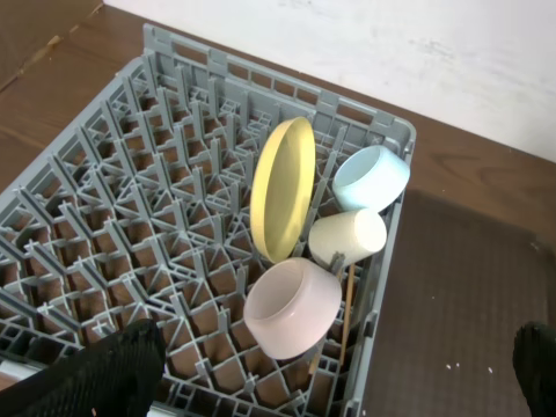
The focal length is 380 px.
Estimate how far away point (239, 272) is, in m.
0.503
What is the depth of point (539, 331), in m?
0.085
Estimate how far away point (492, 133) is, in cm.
76.1
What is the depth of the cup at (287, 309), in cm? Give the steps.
Real size ≈ 10.8 cm
Endpoints: (257, 340), (327, 271)
Size in the image = √((327 − 257)² + (340 − 271)²) = 98 px
Distance = focal length × real size ÷ size in the image = 380 × 10.8 ÷ 98 = 41.9 cm
